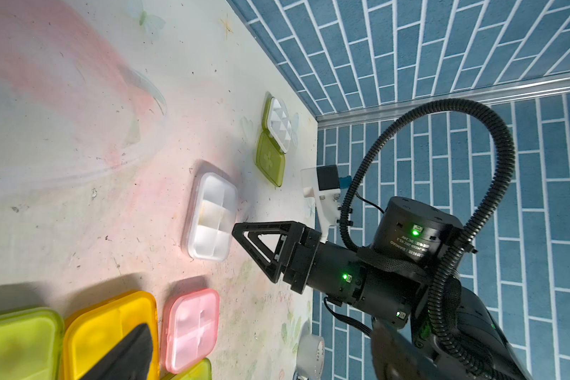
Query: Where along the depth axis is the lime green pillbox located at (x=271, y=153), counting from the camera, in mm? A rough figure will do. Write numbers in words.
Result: Four hundred fifty millimetres
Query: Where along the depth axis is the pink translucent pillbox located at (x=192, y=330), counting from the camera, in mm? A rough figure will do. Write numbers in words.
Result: Two hundred sixty-nine millimetres
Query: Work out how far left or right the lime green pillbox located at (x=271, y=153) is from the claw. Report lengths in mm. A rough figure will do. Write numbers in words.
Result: Nineteen millimetres to the right
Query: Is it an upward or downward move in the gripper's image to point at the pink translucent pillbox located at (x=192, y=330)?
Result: Down
